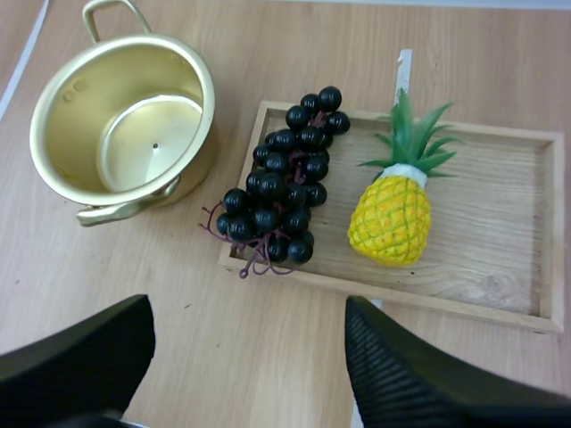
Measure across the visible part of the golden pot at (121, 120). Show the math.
True size ≈ 15.8 cm
Edges: (48, 84), (210, 164)
Size in the image = √((210 − 48)² + (164 − 84)²) = 181 px
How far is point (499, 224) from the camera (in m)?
0.283
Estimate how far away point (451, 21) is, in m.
0.350
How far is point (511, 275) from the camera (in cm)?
27.1
